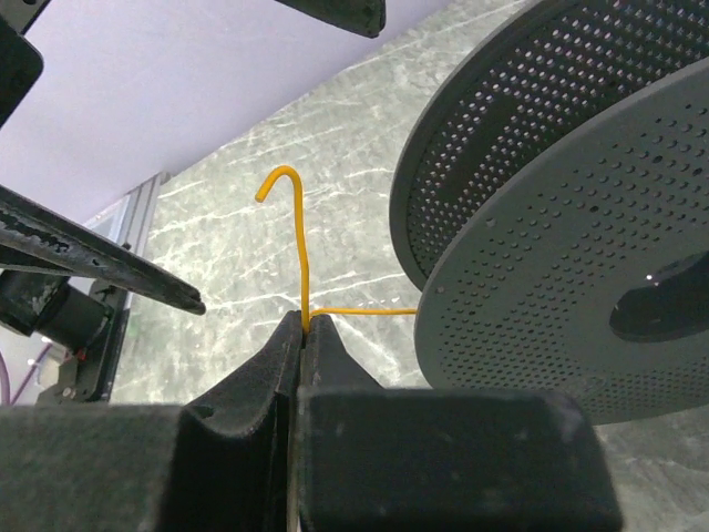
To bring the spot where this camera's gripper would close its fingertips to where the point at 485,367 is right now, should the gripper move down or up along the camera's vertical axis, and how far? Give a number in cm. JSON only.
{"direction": "down", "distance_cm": 2.2}

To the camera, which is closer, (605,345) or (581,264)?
(581,264)

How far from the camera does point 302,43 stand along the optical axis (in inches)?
25.24

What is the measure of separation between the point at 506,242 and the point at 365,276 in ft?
0.869

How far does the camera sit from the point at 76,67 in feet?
2.024

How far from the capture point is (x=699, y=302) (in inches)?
7.55

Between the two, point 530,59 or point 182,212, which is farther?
point 182,212

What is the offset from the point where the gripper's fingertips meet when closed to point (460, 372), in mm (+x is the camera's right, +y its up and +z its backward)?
(55, -24, -45)

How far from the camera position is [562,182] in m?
0.131

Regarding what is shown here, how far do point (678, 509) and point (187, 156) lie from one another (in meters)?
0.717

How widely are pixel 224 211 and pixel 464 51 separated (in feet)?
1.094

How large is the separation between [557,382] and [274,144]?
505 millimetres

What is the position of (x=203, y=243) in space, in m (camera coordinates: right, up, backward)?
(-0.183, 0.027, -0.570)

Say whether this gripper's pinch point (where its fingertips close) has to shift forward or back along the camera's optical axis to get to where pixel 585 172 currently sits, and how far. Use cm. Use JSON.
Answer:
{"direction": "back", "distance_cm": 1.9}

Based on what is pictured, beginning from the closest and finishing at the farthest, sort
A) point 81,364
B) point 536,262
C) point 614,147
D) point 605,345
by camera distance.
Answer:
1. point 614,147
2. point 536,262
3. point 605,345
4. point 81,364

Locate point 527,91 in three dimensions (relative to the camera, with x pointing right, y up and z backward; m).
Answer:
(0.060, 0.060, -0.169)

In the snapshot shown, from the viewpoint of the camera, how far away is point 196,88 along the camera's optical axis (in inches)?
26.09

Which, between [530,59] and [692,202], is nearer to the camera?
[692,202]

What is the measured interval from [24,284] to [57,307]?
1.92 inches

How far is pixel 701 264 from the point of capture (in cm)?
18.4

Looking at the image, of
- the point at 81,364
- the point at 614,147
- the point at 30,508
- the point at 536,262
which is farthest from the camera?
the point at 81,364

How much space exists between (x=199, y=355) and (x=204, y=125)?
395mm

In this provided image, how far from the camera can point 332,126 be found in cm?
57.8

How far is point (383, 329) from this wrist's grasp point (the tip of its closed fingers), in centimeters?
22.1

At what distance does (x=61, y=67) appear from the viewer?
61.4cm

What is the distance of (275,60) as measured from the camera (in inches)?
25.61

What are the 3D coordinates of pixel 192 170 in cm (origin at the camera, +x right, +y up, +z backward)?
(-24.6, 14.5, -71.4)
